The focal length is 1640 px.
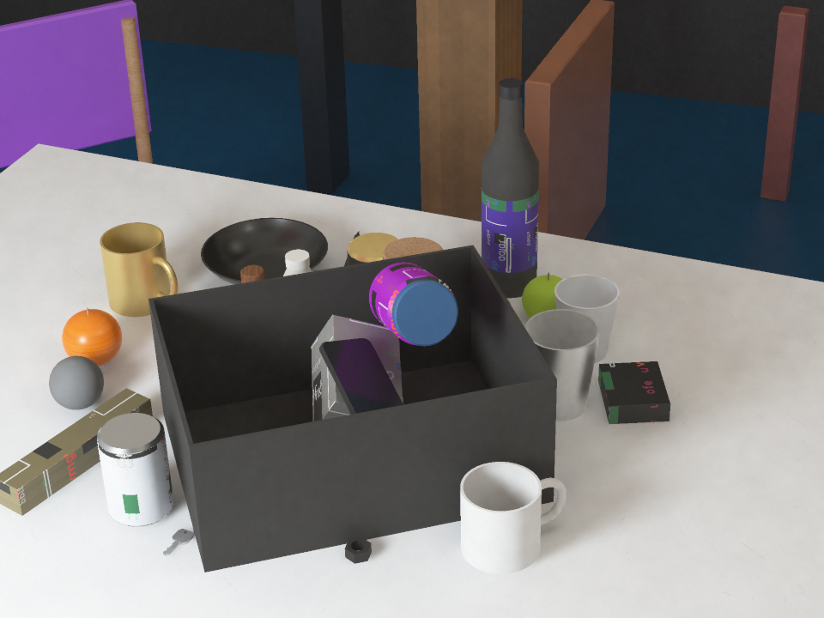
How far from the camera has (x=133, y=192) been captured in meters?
2.508

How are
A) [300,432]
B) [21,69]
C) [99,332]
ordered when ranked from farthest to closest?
[21,69] → [99,332] → [300,432]

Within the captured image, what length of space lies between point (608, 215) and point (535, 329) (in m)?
2.204

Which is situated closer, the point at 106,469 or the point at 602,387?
the point at 106,469

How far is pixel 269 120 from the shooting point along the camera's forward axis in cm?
465.6

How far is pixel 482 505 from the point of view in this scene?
1814 mm

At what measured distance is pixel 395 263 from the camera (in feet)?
6.535

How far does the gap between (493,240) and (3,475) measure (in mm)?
714

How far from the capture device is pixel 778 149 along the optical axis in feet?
13.497

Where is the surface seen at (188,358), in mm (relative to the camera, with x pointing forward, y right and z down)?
(1982, -270, 60)

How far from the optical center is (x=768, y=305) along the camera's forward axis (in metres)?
2.197

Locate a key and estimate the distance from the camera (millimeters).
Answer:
(179, 539), 1819 millimeters

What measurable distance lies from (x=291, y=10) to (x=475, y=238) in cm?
274.2

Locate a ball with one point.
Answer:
(76,383)

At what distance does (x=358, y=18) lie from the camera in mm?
4894

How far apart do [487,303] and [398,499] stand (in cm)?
29.9

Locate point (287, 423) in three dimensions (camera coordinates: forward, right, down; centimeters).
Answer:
(199.6, -15.1, 13.9)

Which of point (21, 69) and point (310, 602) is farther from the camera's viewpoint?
point (21, 69)

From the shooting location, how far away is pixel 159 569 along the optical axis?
1.783 meters
